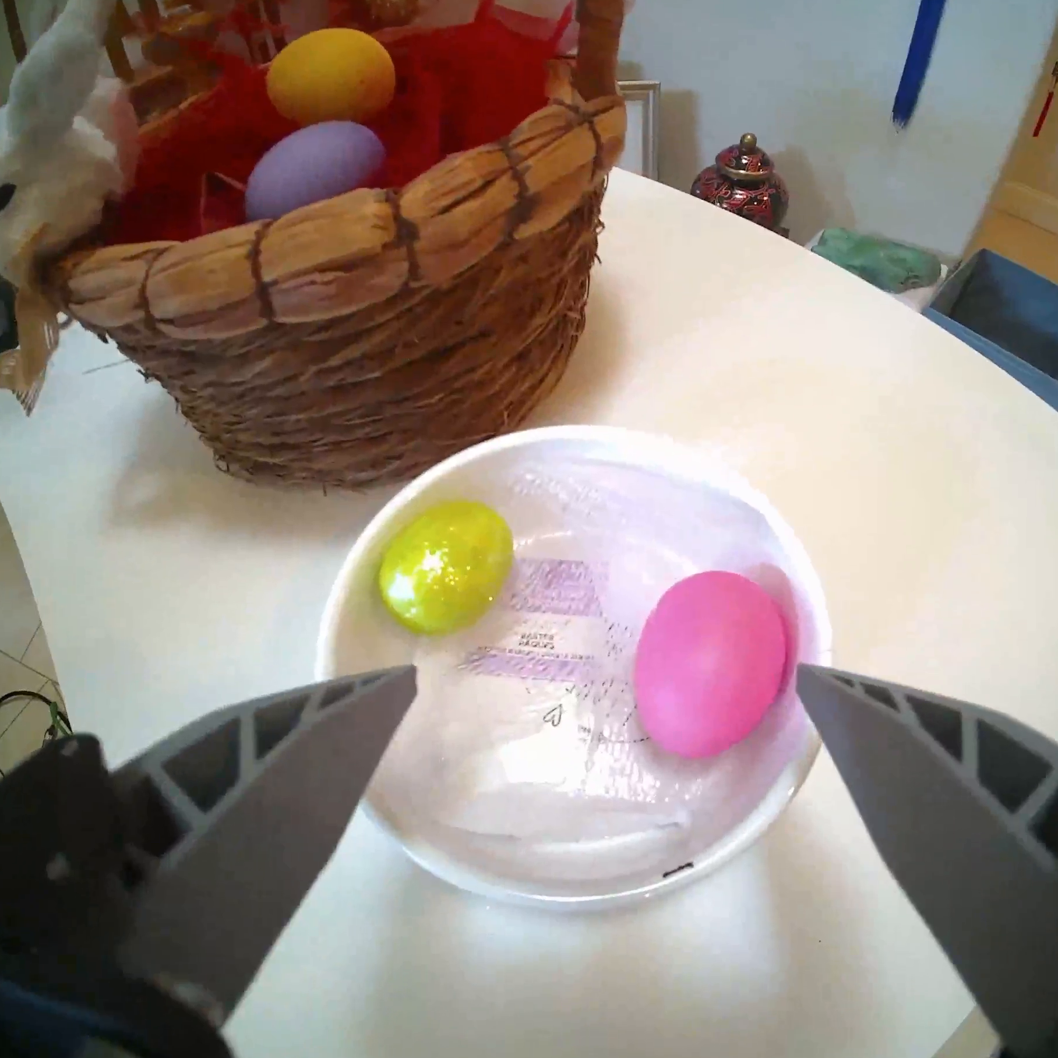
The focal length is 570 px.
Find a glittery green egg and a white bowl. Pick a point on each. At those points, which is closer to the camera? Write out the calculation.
Glittery green egg: pixel (448, 564), depth ≈ 16.0 cm
White bowl: pixel (600, 882), depth ≈ 12.0 cm
Depths: 12.0 < 16.0
Answer: white bowl
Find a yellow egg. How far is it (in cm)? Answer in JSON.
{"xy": [329, 74], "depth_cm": 18.1}
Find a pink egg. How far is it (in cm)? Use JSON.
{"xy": [709, 663], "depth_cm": 14.5}
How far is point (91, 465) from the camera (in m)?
0.254
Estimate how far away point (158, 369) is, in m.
0.174
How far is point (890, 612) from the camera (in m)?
0.209
